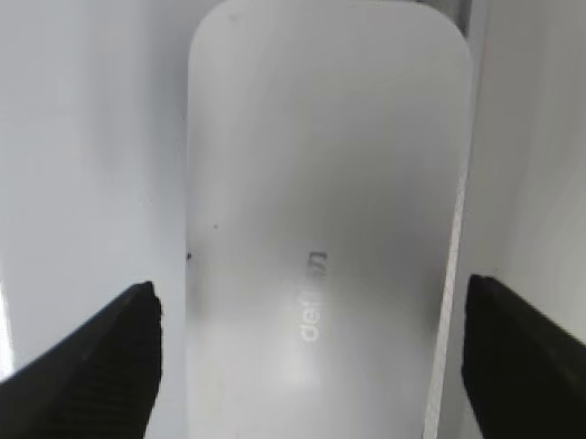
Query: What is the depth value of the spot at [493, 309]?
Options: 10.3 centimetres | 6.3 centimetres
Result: 10.3 centimetres
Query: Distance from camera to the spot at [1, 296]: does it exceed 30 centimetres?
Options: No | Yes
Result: No
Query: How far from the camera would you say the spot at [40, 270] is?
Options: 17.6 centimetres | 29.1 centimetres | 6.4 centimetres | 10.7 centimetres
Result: 17.6 centimetres
